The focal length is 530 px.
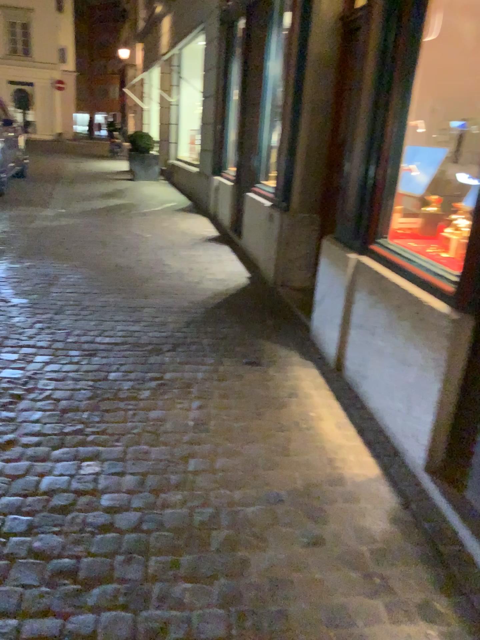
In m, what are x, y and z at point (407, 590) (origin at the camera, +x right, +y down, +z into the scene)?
(0.54, 0.89, 1.70)

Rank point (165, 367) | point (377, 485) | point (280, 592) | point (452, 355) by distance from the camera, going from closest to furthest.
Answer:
point (280, 592), point (452, 355), point (377, 485), point (165, 367)

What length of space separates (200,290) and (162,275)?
1.75 ft

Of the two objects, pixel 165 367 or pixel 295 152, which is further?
pixel 295 152

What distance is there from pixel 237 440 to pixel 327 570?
0.81 m

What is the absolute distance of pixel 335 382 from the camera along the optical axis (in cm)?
312

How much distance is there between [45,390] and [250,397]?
1085 mm

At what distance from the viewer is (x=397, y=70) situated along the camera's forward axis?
2705mm

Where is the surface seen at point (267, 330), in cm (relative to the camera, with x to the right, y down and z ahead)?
(20, 12, 381)

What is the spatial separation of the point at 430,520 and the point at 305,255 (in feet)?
9.61

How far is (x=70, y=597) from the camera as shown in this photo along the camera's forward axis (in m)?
1.60

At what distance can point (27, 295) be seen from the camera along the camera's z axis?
4129 millimetres

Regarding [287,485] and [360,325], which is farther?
[360,325]

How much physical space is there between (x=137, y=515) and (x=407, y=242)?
1.96 m

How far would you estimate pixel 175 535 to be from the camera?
186 centimetres

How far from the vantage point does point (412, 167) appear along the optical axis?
2812 mm

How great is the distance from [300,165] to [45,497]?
339 cm

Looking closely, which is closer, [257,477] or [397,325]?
[257,477]

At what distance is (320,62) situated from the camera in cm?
420

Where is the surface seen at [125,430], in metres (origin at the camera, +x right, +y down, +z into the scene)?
(-0.53, 0.55, 2.49)

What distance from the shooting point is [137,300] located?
4.24 metres

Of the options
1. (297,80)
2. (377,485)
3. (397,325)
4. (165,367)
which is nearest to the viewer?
(377,485)

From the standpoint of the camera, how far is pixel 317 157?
4445 millimetres
